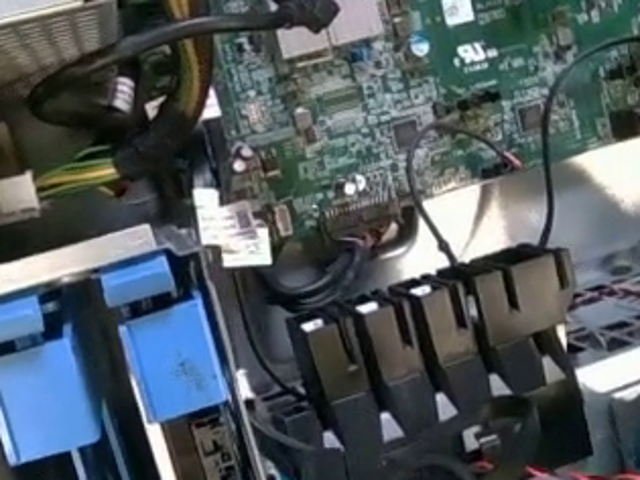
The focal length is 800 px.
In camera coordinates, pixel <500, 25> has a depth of 36 centimeters.
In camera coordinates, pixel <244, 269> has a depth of 34 centimeters.
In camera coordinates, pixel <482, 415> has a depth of 27 centimeters.
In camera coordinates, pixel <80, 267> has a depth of 19 centimeters.
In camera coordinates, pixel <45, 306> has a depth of 19 centimeters.
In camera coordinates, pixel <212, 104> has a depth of 28 centimeters.
